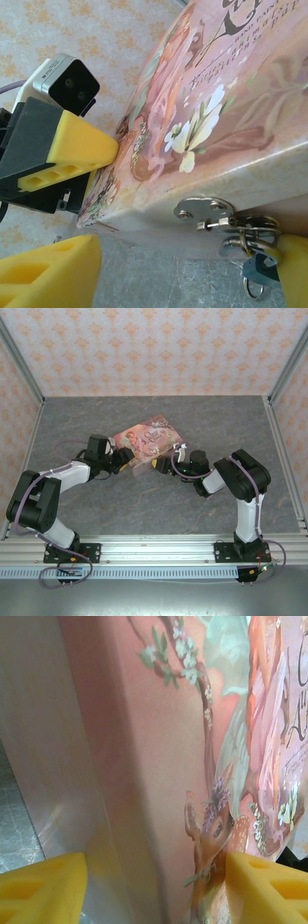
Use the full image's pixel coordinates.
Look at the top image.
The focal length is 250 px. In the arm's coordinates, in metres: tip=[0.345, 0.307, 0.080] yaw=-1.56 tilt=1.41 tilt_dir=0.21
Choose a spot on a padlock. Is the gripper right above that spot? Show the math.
Padlock: at (257, 268)
Going straight down, the gripper lands at: (251, 272)
Error right in the image ≈ 0.003 m
Error up in the image ≈ 0.000 m
Image right, in the arm's axes = (cos(yaw), sin(yaw)) = (cos(-1.56), sin(-1.56)) = (0.011, -1.000)
Image up, in the arm's axes = (-sin(yaw), cos(yaw)) = (1.000, 0.011)
Move = error right · image right + error up · image up = 0.003 · (0.011, -1.000) + 0.000 · (1.000, 0.011) = (0.000, -0.003) m
Target = tip + move = (0.345, 0.307) + (0.000, -0.003) = (0.345, 0.304) m
Length of the move = √(0.000² + (-0.003)²) = 0.003 m
Lined up (within 0.02 m)? 0.003 < 0.02, so yes
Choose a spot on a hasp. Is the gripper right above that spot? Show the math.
Hasp: at (203, 208)
Going straight down, the gripper lands at: (251, 272)
Error right in the image ≈ 0.023 m, after correcting for the viewing angle (in raw pixels, the point is left of the landing spot)
Error up in the image ≈ -0.003 m
Image right, in the arm's axes = (cos(yaw), sin(yaw)) = (cos(-1.56), sin(-1.56)) = (0.011, -1.000)
Image up, in the arm's axes = (-sin(yaw), cos(yaw)) = (1.000, 0.011)
Move = error right · image right + error up · image up = 0.023 · (0.011, -1.000) + (-0.003) · (1.000, 0.011) = (-0.003, -0.023) m
Target = tip + move = (0.345, 0.307) + (-0.003, -0.023) = (0.342, 0.284) m
Length of the move = √((-0.003)² + (-0.023)²) = 0.023 m
Lined up (within 0.02 m)? 0.023 ≥ 0.02, so no
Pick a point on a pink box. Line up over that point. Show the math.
Pink box: at (268, 115)
Going straight down, the gripper lands at: (251, 272)
Error right in the image ≈ 0.055 m
Error up in the image ≈ -0.001 m
Image right, in the arm's axes = (cos(yaw), sin(yaw)) = (cos(-1.56), sin(-1.56)) = (0.011, -1.000)
Image up, in the arm's axes = (-sin(yaw), cos(yaw)) = (1.000, 0.011)
Move = error right · image right + error up · image up = 0.055 · (0.011, -1.000) + (-0.001) · (1.000, 0.011) = (0.000, -0.055) m
Target = tip + move = (0.345, 0.307) + (0.000, -0.055) = (0.345, 0.252) m
Length of the move = √(0.000² + (-0.055)²) = 0.055 m
Lined up to begin with (within 0.02 m)? 0.055 ≥ 0.02, so no
